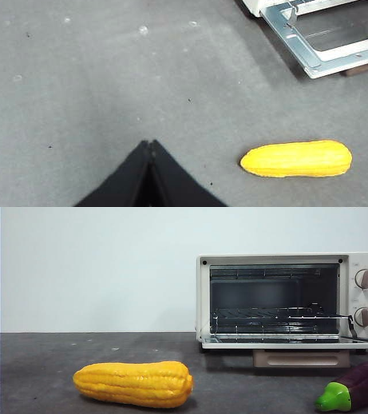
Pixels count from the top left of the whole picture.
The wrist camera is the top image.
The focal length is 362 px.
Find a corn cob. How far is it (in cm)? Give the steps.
Position in the image: (296, 159)
Endpoints: (296, 141), (296, 176)
Apparent span = 176 - 141 = 35 px
True span ~ 4.4 cm
Depth = focal length * true span / apparent span = 362 * 4.4 / 35 = 45.5 cm
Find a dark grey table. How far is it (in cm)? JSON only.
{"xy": [47, 86], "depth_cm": 59.0}
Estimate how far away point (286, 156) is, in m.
0.455
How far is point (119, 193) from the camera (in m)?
0.091
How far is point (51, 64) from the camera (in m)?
0.619
